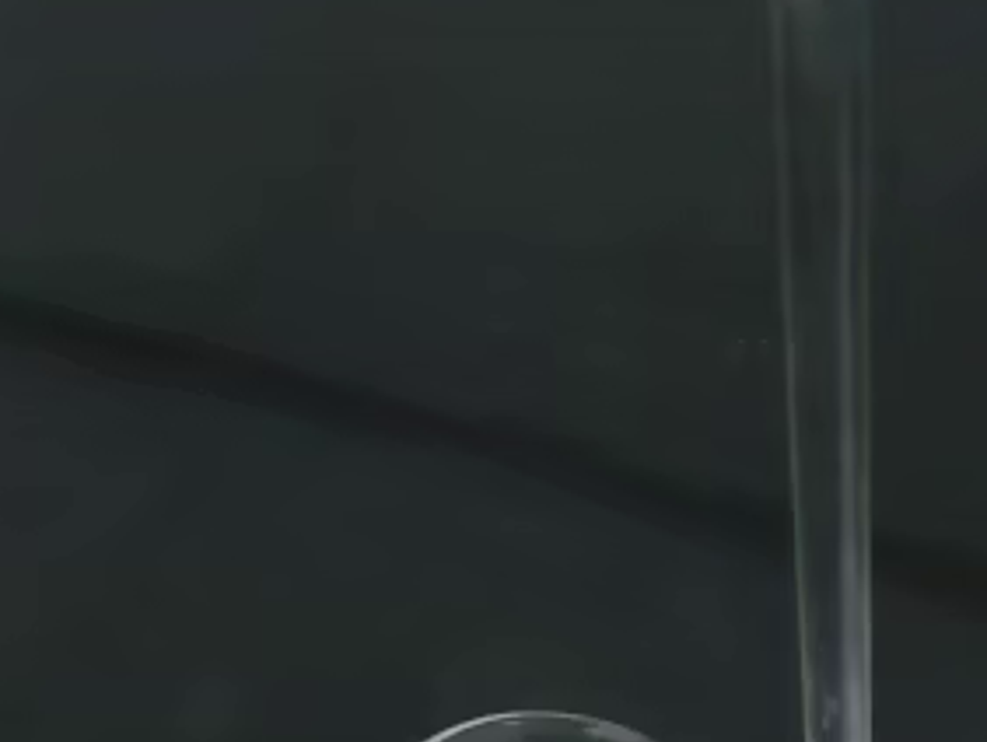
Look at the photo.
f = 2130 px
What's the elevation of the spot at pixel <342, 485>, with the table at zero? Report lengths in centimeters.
0.0
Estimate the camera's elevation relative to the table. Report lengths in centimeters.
41.2
